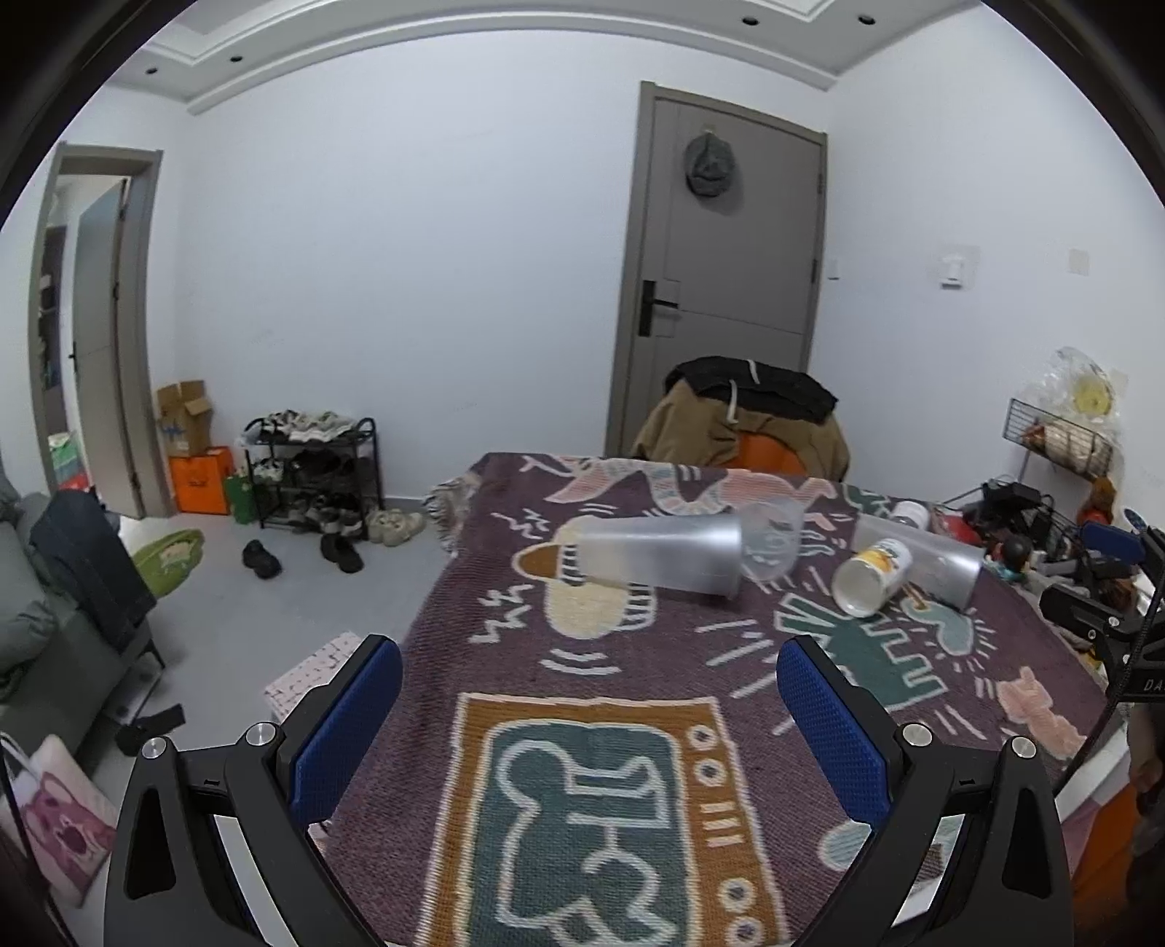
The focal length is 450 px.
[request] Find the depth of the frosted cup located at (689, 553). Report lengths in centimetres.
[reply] 39.9 centimetres
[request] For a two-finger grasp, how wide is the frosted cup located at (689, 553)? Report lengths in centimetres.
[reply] 6.7 centimetres
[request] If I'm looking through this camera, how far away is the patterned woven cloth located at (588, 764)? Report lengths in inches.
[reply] 9.7 inches
